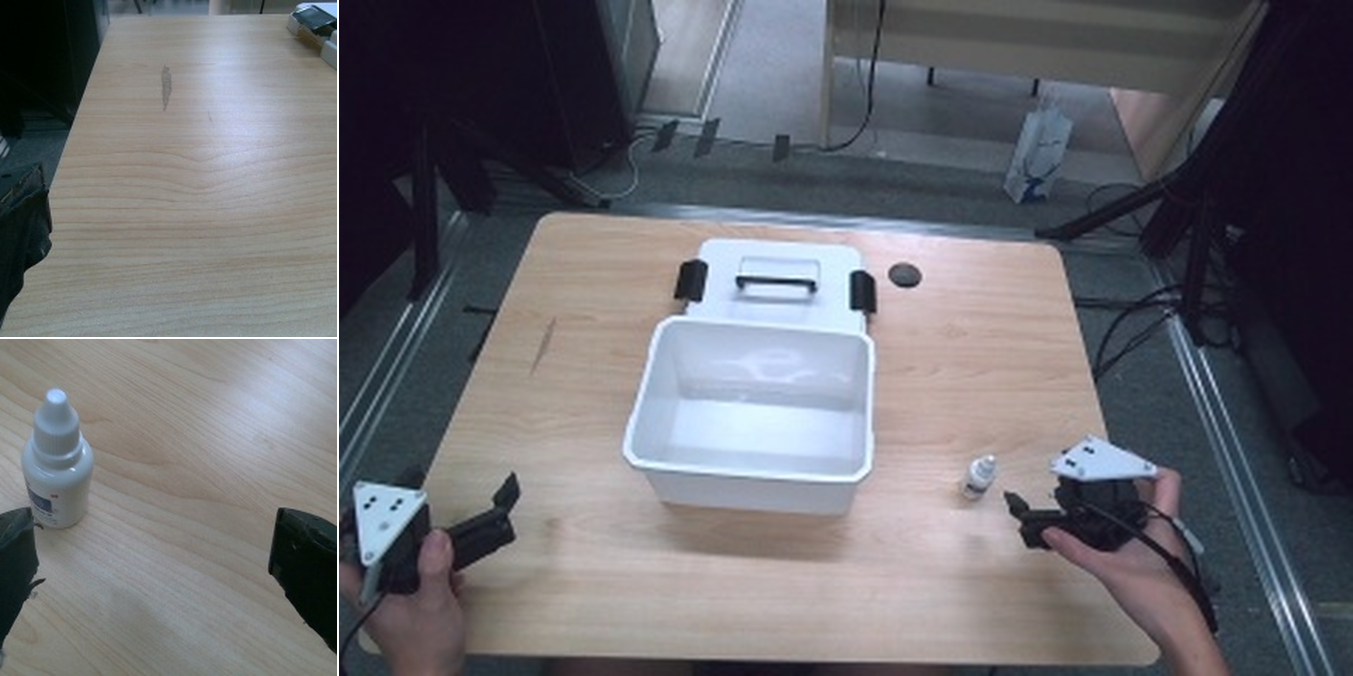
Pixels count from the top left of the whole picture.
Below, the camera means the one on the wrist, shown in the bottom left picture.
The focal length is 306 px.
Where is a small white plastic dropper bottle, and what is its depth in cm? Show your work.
Position in the image: (56, 461)
Edges: (23, 453), (93, 463)
Apparent size = sqrt((93 - 23)^2 + (463 - 453)^2) = 71 px
Physical size: about 2.9 cm
Depth = focal length * physical size / apparent size = 306 * 2.9 / 71 = 12.5 cm
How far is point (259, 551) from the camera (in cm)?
18.4
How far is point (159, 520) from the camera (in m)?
0.180
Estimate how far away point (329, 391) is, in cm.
26.4
